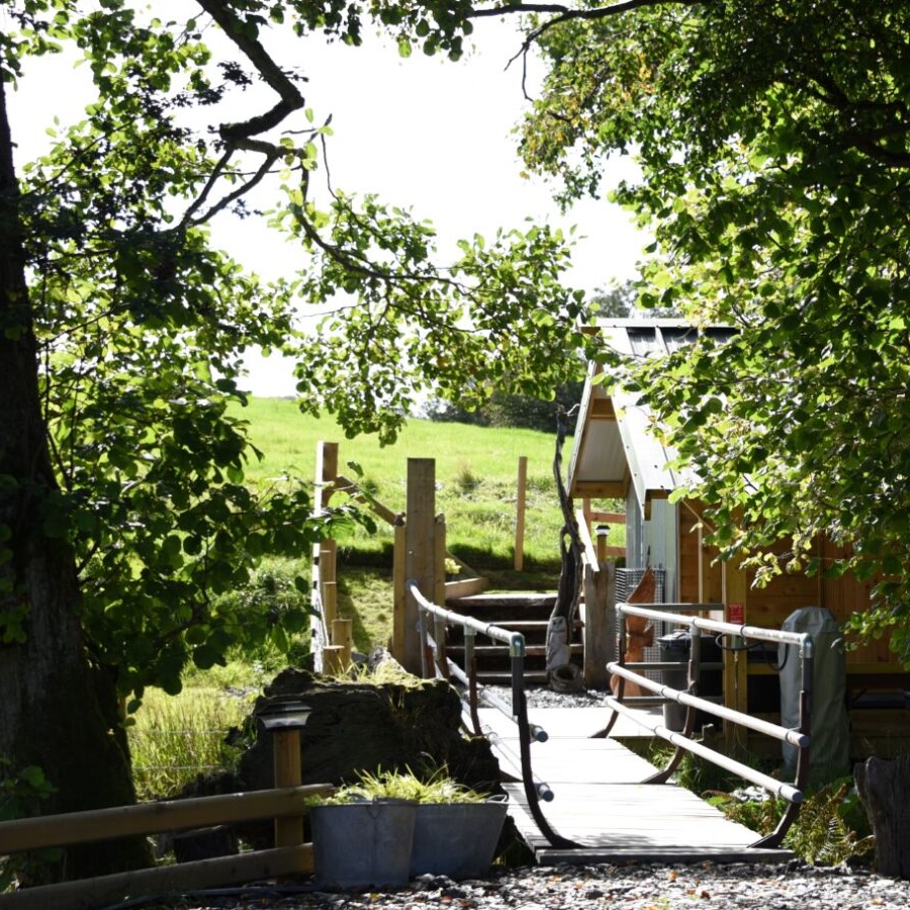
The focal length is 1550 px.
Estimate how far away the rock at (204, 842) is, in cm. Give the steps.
Opposite edges: (170, 850), (238, 838)
Actual size ≈ 33.2 cm
Size in the image = √((238 − 170)² + (850 − 838)²) = 69 px
Depth = focal length × actual size / size in the image = 1550 × 33.2 / 69 = 745.8 cm
